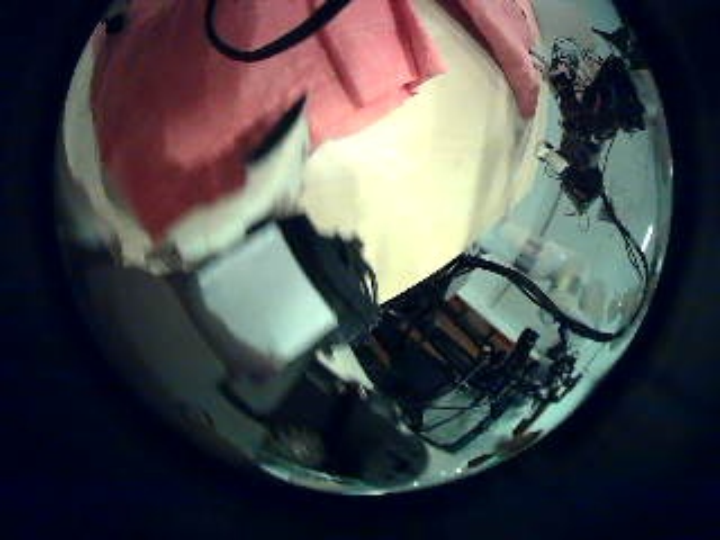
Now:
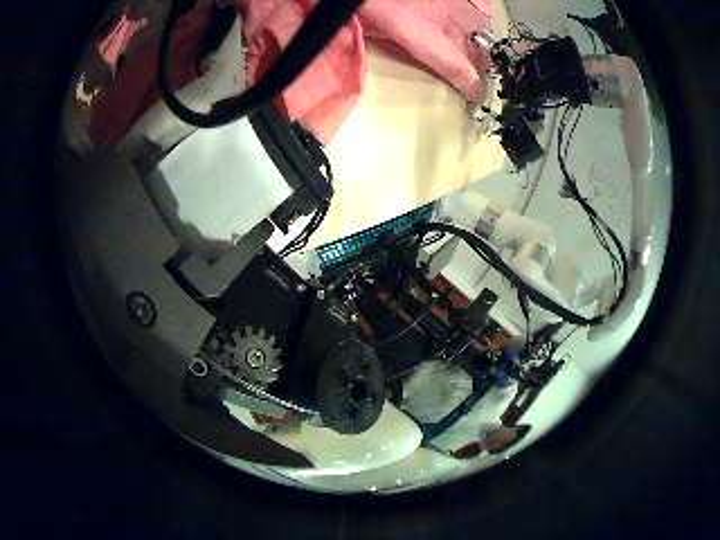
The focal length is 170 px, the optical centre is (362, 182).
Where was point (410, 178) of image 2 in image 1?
[467, 220]
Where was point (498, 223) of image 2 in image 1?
[540, 257]
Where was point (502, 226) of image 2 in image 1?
[544, 259]
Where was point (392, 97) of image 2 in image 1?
[468, 124]
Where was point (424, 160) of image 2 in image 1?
[482, 197]
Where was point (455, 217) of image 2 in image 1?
[495, 250]
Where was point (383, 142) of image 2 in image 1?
[452, 184]
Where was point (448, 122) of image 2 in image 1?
[506, 150]
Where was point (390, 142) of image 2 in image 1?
[458, 182]
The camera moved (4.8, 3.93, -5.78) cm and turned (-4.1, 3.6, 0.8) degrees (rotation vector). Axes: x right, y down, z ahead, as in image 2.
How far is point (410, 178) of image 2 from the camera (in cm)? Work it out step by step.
Same point in image 1: (467, 220)
Lens distortion: too large to triangulate
Depth by eye ≈ 26.8 cm
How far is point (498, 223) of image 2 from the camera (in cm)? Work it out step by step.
Same point in image 1: (540, 257)
Lens distortion: too large to triangulate
Depth by eye ≈ 31.1 cm
